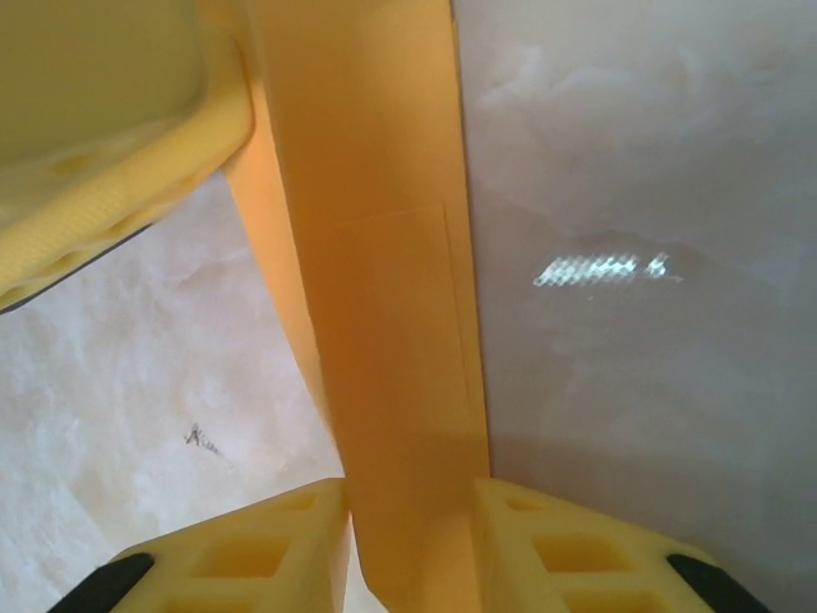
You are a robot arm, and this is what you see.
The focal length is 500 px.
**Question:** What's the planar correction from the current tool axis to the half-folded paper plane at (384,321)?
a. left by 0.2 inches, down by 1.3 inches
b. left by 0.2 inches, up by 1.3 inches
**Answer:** b.

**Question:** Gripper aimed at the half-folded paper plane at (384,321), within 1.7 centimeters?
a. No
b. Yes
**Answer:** a.

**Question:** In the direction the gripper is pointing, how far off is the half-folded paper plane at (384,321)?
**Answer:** 0.3 inches

